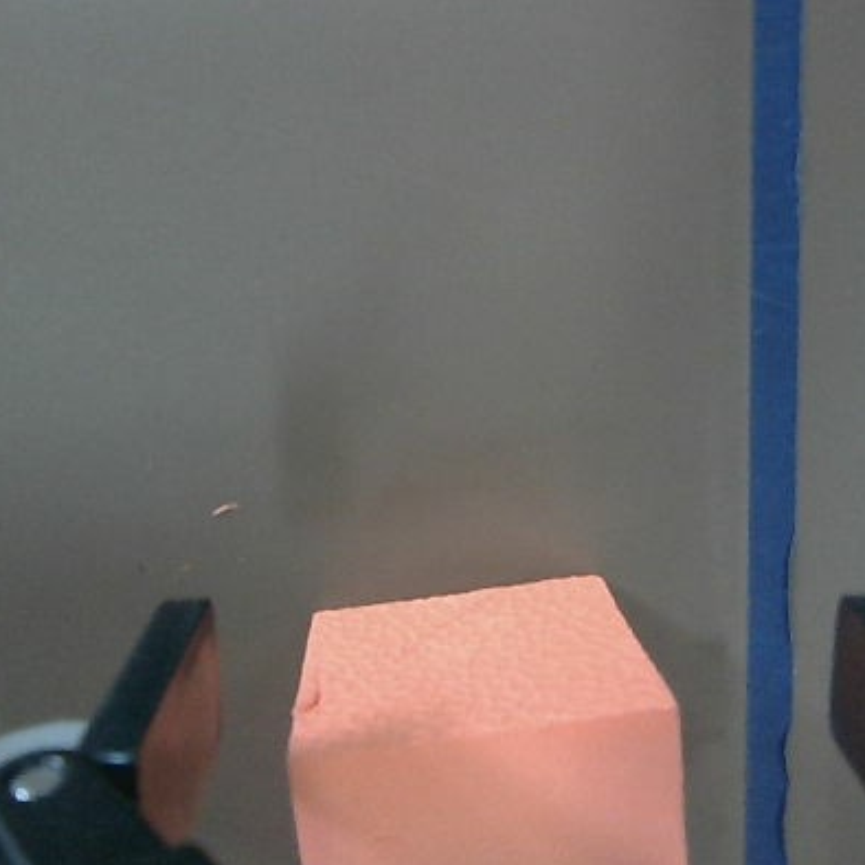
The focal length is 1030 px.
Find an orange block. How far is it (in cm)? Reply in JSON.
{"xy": [486, 756], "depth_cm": 15.2}
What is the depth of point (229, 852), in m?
0.22
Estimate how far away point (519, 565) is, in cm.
21.0
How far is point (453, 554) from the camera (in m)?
0.21
